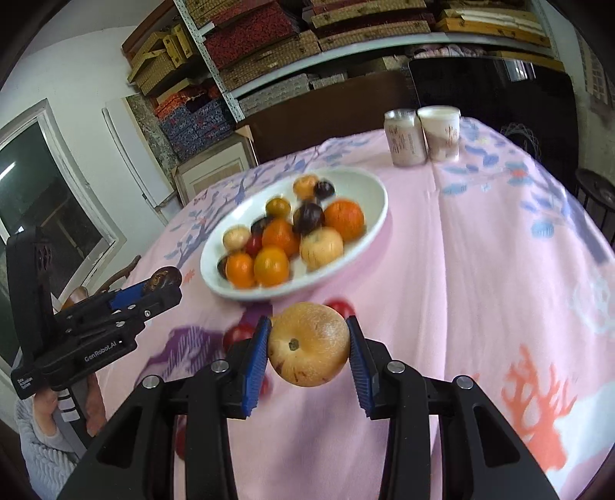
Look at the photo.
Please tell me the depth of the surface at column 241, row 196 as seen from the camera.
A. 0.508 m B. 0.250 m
A. 0.508 m
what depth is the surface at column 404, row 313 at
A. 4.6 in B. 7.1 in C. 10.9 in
B. 7.1 in
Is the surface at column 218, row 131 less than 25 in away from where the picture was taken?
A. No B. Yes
A. No
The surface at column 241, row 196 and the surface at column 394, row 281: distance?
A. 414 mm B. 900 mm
A. 414 mm
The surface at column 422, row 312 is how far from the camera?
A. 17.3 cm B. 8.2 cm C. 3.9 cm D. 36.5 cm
A. 17.3 cm
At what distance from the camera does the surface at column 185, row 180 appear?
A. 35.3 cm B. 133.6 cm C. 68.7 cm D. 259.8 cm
B. 133.6 cm
